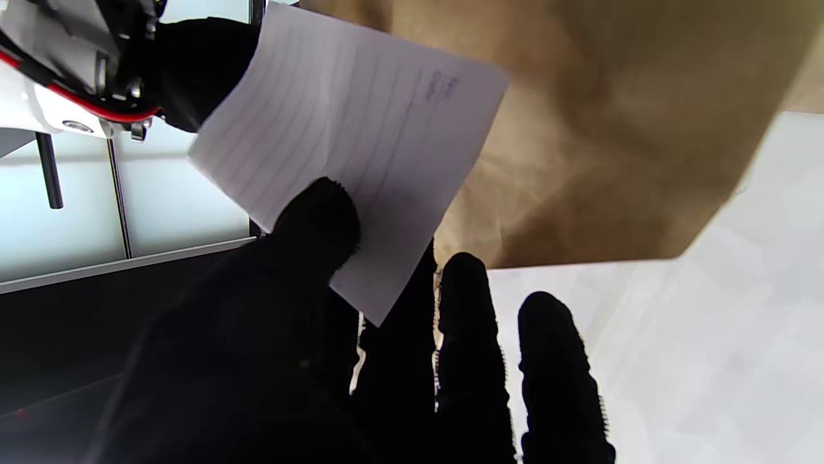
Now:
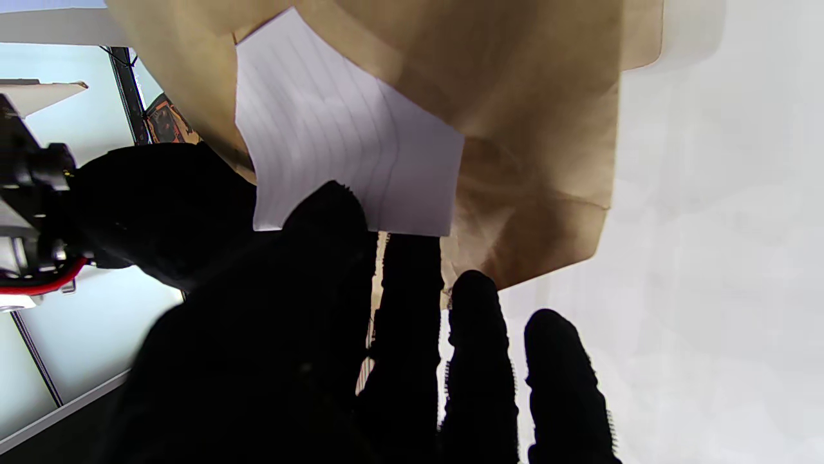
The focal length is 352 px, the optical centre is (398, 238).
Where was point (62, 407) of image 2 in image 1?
[130, 259]
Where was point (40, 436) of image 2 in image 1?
[108, 276]
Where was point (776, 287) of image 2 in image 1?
out of view
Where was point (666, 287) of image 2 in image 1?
[745, 372]
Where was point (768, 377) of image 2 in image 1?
out of view
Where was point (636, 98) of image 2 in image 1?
[806, 151]
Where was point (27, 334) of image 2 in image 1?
[120, 189]
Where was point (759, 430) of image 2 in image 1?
out of view
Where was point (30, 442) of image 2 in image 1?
[99, 277]
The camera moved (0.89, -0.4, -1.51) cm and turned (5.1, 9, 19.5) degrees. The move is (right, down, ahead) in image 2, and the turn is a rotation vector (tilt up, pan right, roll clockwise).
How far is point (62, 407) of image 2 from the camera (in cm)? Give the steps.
In image 1: (130, 259)
Lens distortion: small
Without the rotation = (130, 259) rotated by (-5.1, -9, -19.5) degrees = (57, 410)
Parallax in x = 57 - 62 = -5 px, too small to triangulate
Depth: about 259.6 cm
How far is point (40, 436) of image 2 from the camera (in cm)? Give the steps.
In image 1: (108, 276)
Lens distortion: too large to triangulate
Depth: about 242.7 cm
